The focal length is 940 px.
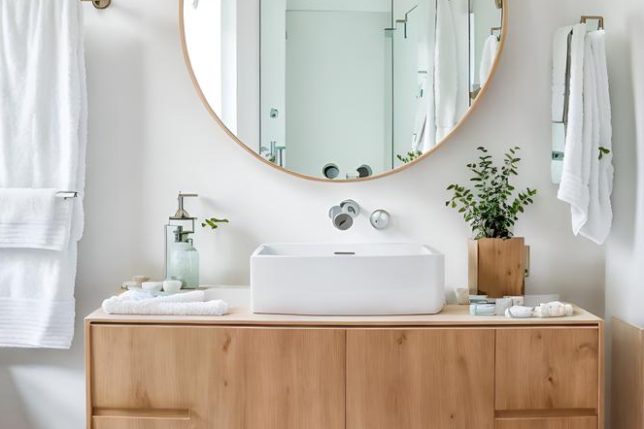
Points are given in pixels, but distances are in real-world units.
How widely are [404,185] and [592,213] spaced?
1.69ft

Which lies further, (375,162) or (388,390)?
(375,162)

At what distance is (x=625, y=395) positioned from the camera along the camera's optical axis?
2658mm

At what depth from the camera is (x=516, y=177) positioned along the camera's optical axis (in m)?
2.83

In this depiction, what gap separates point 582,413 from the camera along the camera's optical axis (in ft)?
7.91

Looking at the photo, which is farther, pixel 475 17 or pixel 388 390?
pixel 475 17

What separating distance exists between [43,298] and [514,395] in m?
1.30

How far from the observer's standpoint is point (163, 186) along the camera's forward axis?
276cm

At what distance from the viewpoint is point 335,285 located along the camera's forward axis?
2391 millimetres

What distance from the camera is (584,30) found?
259 cm

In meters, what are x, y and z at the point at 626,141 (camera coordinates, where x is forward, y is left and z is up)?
(2.65, -0.81, 0.20)

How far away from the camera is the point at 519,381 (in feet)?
7.81

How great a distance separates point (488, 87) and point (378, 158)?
373 millimetres

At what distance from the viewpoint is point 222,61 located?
8.98 ft

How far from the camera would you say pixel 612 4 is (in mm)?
2670

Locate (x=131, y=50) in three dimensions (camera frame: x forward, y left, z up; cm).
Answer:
(274, 56, 48)

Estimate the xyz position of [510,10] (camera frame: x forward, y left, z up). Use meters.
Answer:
(2.81, -0.53, 0.59)

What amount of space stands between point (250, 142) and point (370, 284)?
24.2 inches

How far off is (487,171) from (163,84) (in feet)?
3.18

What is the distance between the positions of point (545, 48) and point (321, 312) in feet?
3.46
